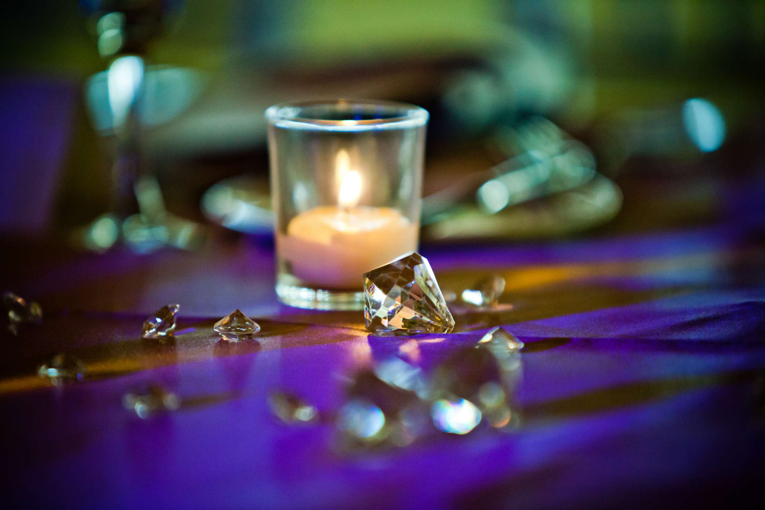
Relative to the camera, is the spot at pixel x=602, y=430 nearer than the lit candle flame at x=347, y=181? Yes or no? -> yes
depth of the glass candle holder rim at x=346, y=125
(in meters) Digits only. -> 0.348
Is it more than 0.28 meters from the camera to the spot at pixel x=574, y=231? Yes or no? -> yes
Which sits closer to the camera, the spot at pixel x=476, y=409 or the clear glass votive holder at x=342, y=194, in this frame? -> spot at pixel x=476, y=409
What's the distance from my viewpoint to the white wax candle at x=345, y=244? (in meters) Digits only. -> 0.351
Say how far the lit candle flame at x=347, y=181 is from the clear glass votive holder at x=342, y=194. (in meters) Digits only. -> 0.005
